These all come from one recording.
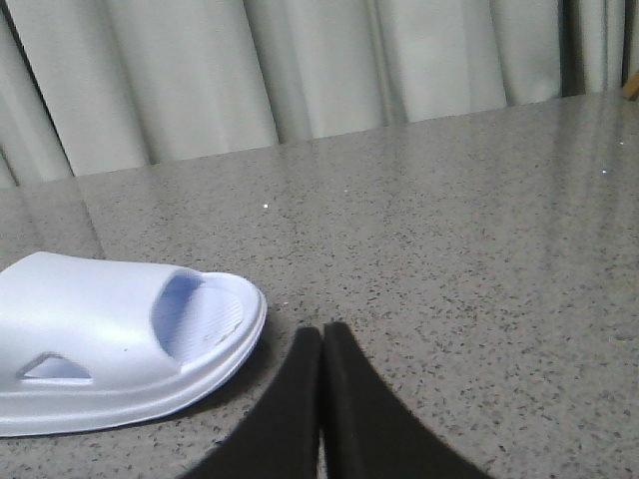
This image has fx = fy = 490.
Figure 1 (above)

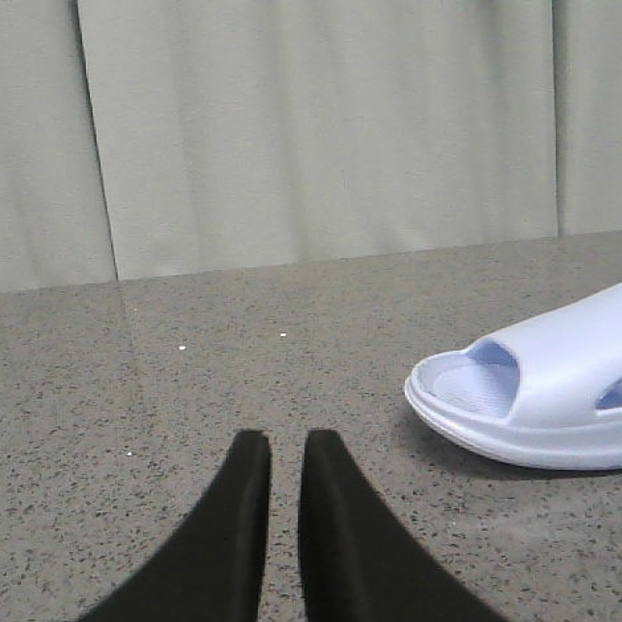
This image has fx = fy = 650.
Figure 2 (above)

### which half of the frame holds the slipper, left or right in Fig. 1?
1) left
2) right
1

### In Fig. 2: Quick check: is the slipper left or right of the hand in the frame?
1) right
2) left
1

